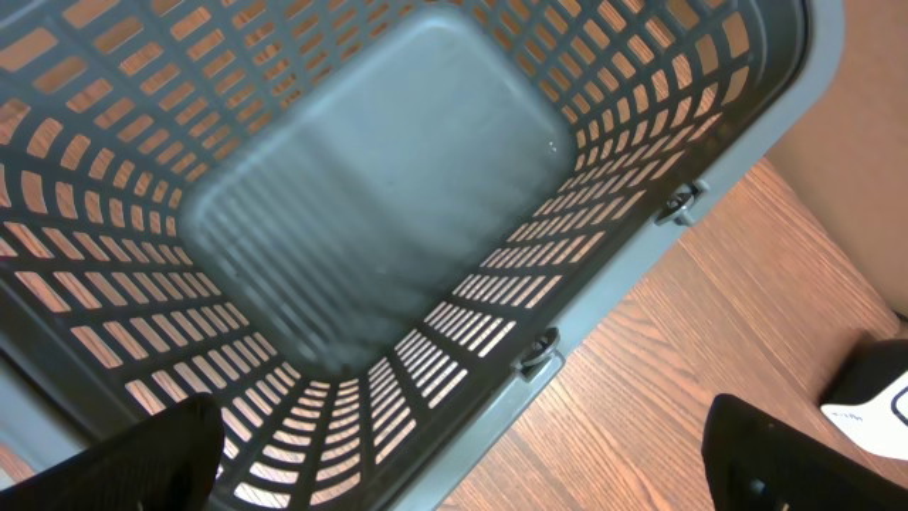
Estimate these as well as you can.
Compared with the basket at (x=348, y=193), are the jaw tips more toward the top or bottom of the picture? bottom
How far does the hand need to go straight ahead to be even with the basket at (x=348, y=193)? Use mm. 359 millimeters
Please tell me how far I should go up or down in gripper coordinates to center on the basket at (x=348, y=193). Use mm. 70 millimeters down
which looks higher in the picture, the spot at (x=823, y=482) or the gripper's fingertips the gripper's fingertips
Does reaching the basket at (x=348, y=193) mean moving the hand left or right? left
